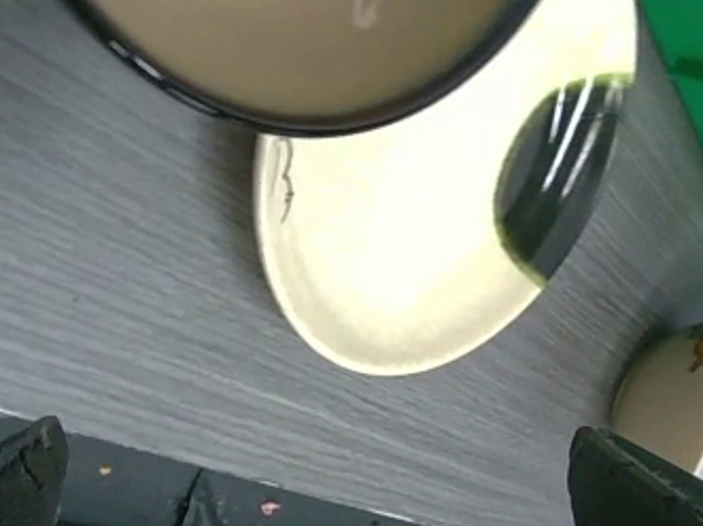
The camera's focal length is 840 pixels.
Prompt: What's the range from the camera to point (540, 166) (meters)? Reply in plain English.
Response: From the lens, point (540, 166) is about 0.294 m away.

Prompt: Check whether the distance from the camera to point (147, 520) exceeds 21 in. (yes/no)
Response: no

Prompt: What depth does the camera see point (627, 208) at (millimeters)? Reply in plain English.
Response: The estimated depth of point (627, 208) from the camera is 355 mm.

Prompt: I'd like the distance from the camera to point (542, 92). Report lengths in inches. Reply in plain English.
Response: Point (542, 92) lies at roughly 11.2 in from the camera.

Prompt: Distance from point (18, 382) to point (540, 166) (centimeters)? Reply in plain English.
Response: The distance separating point (540, 166) and point (18, 382) is roughly 18.4 cm.

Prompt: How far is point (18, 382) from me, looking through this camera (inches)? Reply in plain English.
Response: The camera sees point (18, 382) at a depth of 8.0 in.

